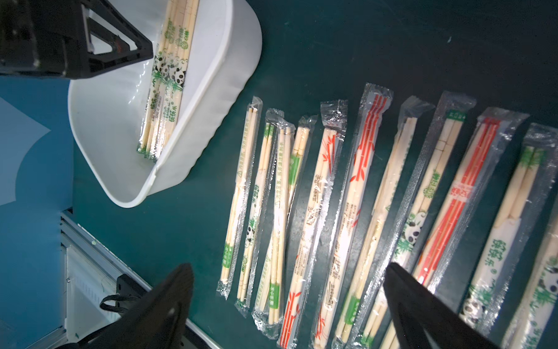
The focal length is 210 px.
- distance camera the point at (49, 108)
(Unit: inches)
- 14.1 in or so.
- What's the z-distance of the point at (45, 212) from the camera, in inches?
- About 16.5 in from the camera.
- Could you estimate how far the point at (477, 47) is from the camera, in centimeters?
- About 13.2 cm.
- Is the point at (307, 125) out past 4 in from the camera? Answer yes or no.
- yes
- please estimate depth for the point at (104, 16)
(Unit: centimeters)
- That's 15.3 cm.
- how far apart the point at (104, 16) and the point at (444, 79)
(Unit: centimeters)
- 25.4 cm
